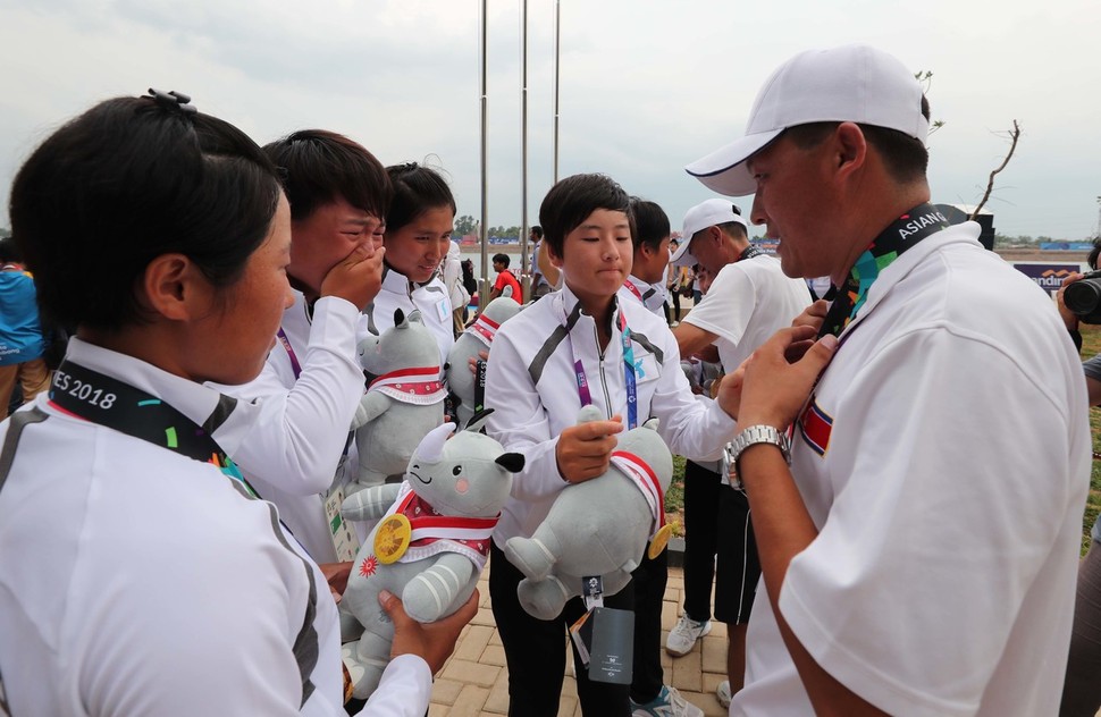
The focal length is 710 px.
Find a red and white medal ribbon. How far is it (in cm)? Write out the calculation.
Pixel: (442, 531)
Opposite edges: (391, 511), (488, 549)
Size in pixels = √((488 − 391)² + (549 − 511)²) = 104 px
Real size ≈ 13.6 cm
Distance = focal length × real size / size in pixels = 710 × 13.6 / 104 = 92.8 cm
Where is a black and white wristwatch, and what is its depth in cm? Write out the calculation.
Pixel: (753, 440)
Opposite edges: (730, 464), (781, 432)
Size in pixels = √((781 − 730)² + (464 − 432)²) = 60 px
Real size ≈ 5.8 cm
Distance = focal length × real size / size in pixels = 710 × 5.8 / 60 = 68.6 cm
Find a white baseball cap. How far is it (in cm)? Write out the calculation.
Pixel: (818, 102)
Opposite edges: (685, 168), (907, 68)
Size in pixels = √((907 − 685)² + (168 − 68)²) = 243 px
Real size ≈ 24.7 cm
Distance = focal length × real size / size in pixels = 710 × 24.7 / 243 = 72.2 cm
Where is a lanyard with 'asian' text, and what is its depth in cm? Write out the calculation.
Pixel: (141, 415)
Opposite edges: (55, 379), (257, 495)
Size in pixels = √((257 − 55)² + (495 − 379)²) = 233 px
Real size ≈ 17.7 cm
Distance = focal length × real size / size in pixels = 710 × 17.7 / 233 = 53.9 cm
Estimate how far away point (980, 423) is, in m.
0.53
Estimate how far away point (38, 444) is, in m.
0.51
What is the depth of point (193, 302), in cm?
58.3
